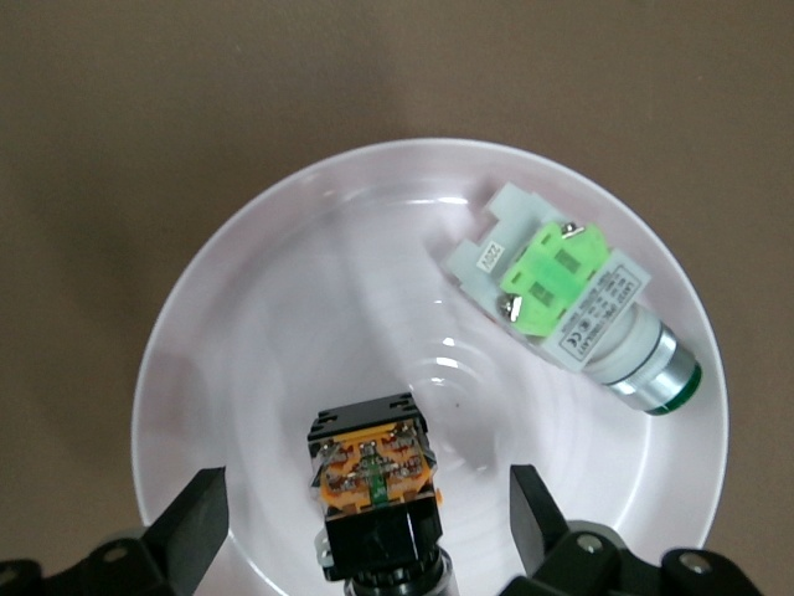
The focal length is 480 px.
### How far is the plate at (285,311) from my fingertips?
6.2cm

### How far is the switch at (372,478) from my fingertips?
2.9cm

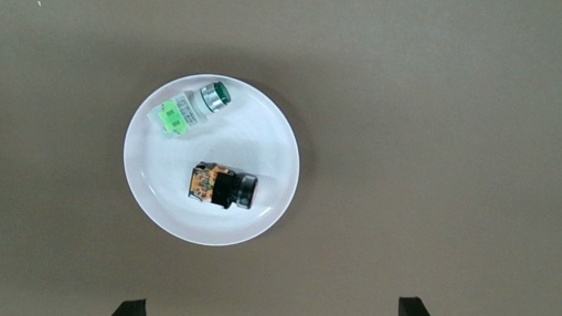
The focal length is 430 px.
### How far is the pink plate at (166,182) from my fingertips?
33.2cm

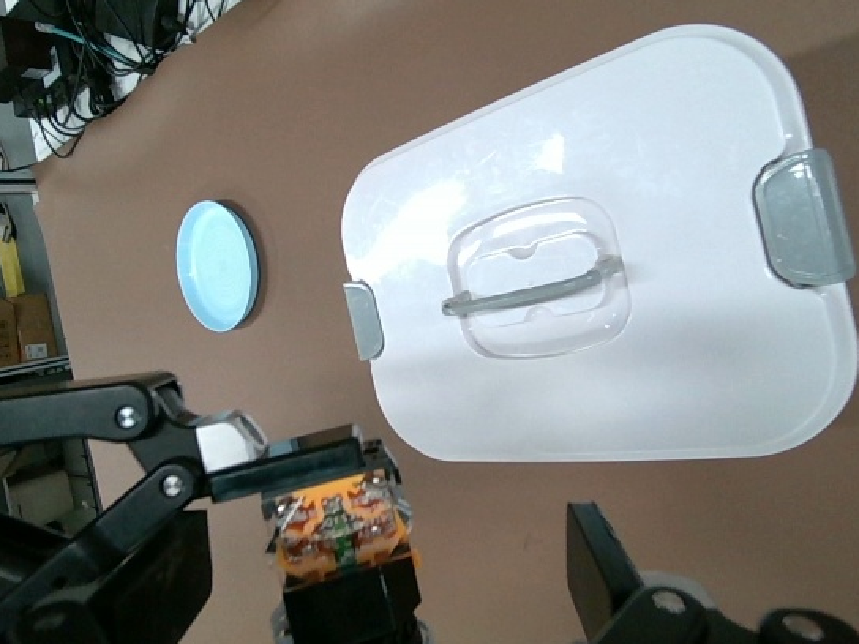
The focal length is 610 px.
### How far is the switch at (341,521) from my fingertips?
1.2cm

